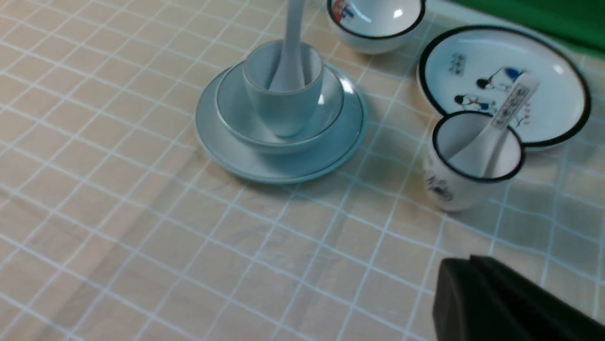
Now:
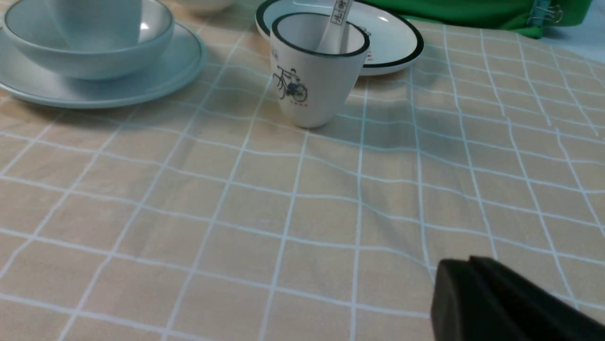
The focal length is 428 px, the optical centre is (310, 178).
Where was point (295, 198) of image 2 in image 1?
[421, 293]
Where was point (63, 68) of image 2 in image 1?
[254, 148]
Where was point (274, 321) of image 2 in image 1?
out of view
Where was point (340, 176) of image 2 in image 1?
hidden
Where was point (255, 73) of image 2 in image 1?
[407, 136]
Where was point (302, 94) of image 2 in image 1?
[447, 197]
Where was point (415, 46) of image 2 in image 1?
[579, 116]
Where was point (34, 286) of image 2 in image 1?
out of view
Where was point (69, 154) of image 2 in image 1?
[254, 221]
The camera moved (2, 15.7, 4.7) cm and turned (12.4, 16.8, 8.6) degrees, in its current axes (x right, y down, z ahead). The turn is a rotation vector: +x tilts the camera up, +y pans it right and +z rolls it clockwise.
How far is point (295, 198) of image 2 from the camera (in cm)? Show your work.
Match in image 1: (421, 293)
Lens distortion: small
With the camera's turn undone = (421, 293) rotated by (-12.4, -16.8, -8.6) degrees = (320, 384)
Disparity in y = 384 - 198 = 186 px
Pixels from centre = 384 - 178 = 206 px
Depth = (focal length * move down - pixels from centre * move ahead) / disparity = (428 * 15.7 - 206 * 4.7) / 186 = (6719.6 - 968.2) / 186 = 5751.4 / 186 = 30.9 cm
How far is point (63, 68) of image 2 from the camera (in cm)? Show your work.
Match in image 1: (254, 148)
Lens distortion: small
With the camera's turn undone = (254, 148) rotated by (-12.4, -16.8, -8.6) degrees = (119, 263)
Disparity in y = 263 - 68 = 195 px
Pixels from centre = 263 - 178 = 85 px
Depth = (focal length * move down - pixels from centre * move ahead) / disparity = (428 * 15.7 - 85 * 4.7) / 195 = (6719.6 - 399.5) / 195 = 6320.1 / 195 = 32.4 cm
